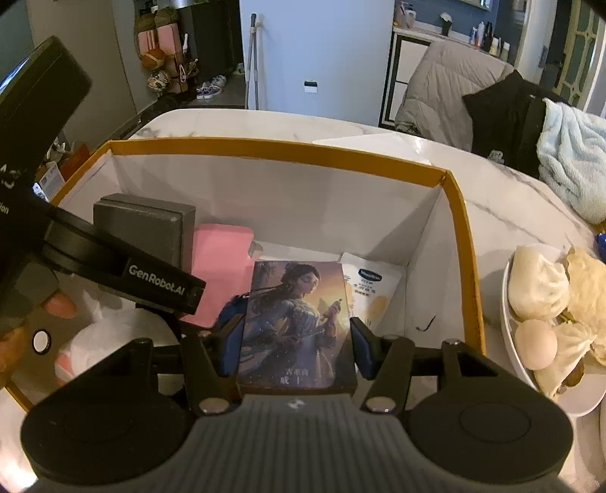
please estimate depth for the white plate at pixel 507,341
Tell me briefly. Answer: Along the camera's viewing axis, the white plate at pixel 507,341 is 17.7 centimetres out.
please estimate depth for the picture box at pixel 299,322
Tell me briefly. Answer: Along the camera's viewing axis, the picture box at pixel 299,322 is 13.0 centimetres out.
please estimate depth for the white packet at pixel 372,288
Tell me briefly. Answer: Along the camera's viewing axis, the white packet at pixel 372,288 is 24.1 centimetres out.
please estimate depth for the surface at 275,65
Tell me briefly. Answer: Along the camera's viewing axis, the surface at 275,65 is 150.8 centimetres out.
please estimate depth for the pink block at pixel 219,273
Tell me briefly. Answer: Along the camera's viewing axis, the pink block at pixel 219,273 is 23.1 centimetres out.
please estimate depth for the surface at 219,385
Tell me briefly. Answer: Along the camera's viewing axis, the surface at 219,385 is 6.5 centimetres out.
